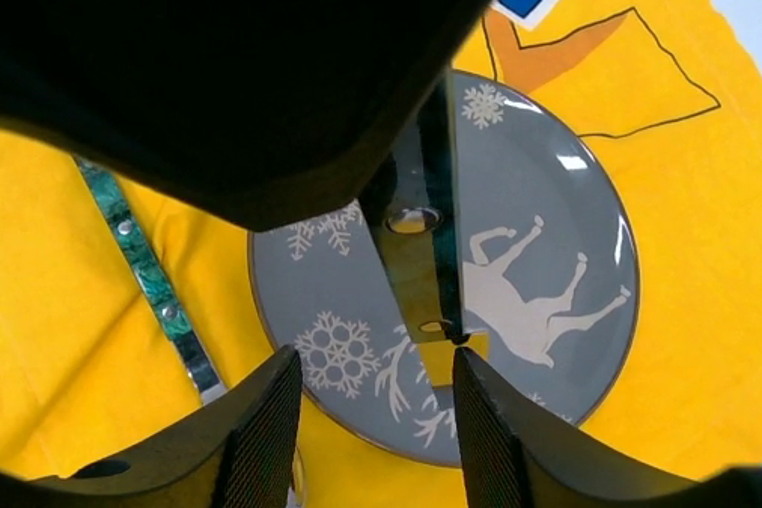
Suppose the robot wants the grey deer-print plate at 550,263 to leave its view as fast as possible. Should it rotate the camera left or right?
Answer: left
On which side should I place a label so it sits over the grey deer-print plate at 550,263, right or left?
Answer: right
